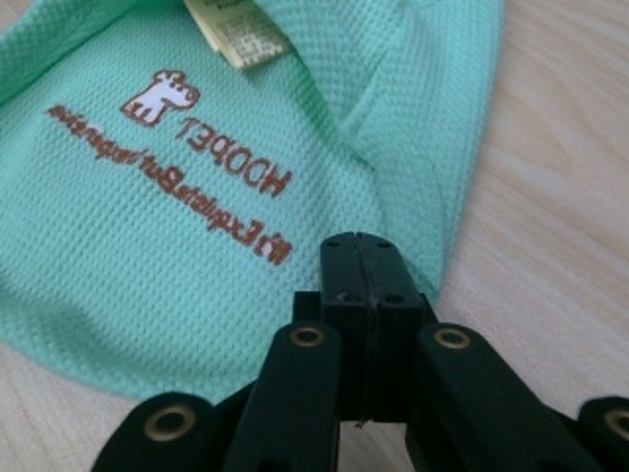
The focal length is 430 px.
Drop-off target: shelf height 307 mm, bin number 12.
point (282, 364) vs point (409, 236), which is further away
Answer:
Of point (282, 364) and point (409, 236), the more remote from the camera is point (409, 236).
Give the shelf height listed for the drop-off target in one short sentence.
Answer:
The shelf height is 307 mm.
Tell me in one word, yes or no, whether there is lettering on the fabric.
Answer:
Yes
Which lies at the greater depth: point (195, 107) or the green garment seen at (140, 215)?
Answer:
Of the two, point (195, 107) and the green garment seen at (140, 215), the farther is point (195, 107).
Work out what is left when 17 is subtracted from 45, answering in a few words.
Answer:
28 is left.
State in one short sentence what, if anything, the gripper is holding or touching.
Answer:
The gripper's jaws are closed with nothing visibly held between them, and I can't tell whether the tips touch the fabric.
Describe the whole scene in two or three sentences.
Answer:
A mint-green textured fabric item lies on a light wood-grain surface, with brown lettering, a small cartoon animal and a pale tag on it. The printed lettering appears mirrored. A black gripper with brass-coloured rings at its joints reaches in from the bottom of the view.
